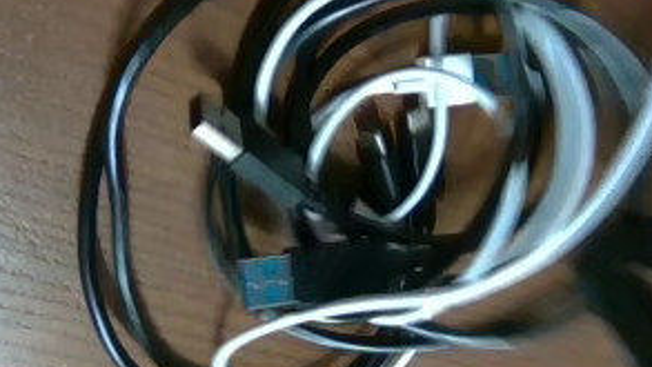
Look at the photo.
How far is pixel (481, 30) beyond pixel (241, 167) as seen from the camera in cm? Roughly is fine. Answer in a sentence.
Depth difference is 3 centimeters.
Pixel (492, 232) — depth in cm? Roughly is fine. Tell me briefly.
Around 21 centimeters.
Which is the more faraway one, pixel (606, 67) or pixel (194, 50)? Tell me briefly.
Pixel (606, 67), I'd say.
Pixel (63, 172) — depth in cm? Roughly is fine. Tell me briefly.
Depth: 17 centimeters.
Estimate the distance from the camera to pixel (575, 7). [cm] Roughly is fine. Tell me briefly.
About 22 centimeters from the camera.
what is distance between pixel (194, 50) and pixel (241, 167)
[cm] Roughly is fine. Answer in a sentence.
They're about 3 centimeters apart.
